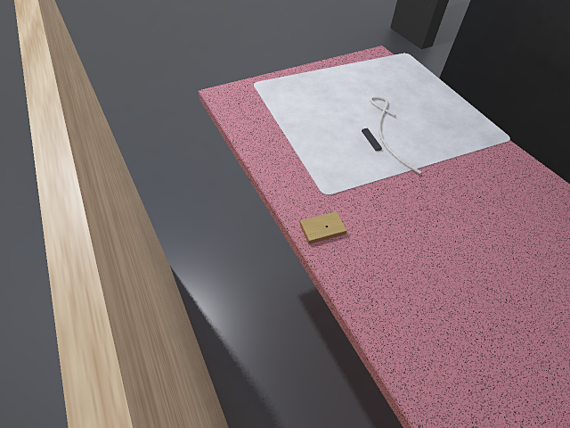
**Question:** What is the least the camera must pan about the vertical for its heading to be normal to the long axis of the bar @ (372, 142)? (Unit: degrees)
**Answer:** approx. 72°

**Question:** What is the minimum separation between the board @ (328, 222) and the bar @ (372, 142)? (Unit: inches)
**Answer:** approx. 7.2 inches

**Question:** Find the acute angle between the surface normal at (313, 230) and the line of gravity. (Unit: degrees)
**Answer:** approx. 0°

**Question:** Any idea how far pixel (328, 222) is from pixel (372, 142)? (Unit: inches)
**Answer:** approx. 8.9 inches

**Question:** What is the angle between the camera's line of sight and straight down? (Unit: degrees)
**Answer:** approx. 39°

